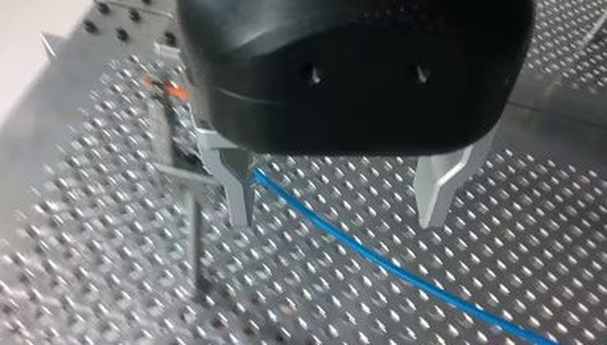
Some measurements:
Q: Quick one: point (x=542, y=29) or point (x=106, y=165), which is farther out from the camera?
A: Point (x=542, y=29).
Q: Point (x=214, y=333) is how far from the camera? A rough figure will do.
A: About 29 centimetres.
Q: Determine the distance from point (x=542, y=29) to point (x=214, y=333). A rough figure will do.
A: About 52 centimetres.
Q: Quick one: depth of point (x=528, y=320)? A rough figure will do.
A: About 33 centimetres.
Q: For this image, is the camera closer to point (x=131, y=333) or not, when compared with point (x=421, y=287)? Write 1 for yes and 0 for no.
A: 1
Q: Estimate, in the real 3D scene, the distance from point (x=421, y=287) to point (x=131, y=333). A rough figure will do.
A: About 19 centimetres.
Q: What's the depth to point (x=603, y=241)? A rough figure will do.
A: About 39 centimetres.
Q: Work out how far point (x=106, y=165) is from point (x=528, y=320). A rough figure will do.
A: About 32 centimetres.
